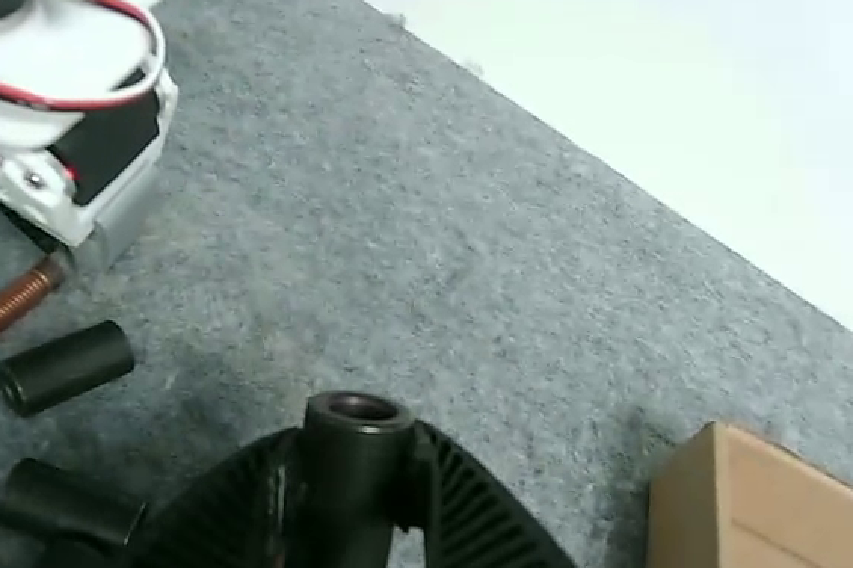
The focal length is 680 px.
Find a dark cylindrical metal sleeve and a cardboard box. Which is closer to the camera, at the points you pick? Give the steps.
Dark cylindrical metal sleeve: at (56, 372), depth ≈ 18.7 cm
Cardboard box: at (751, 527), depth ≈ 25.7 cm
Depths: 18.7 < 25.7
Closer to the camera: dark cylindrical metal sleeve
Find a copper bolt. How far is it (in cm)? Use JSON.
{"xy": [23, 293], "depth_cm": 20.3}
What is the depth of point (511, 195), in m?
0.361
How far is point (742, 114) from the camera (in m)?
0.378
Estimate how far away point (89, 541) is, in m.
0.163
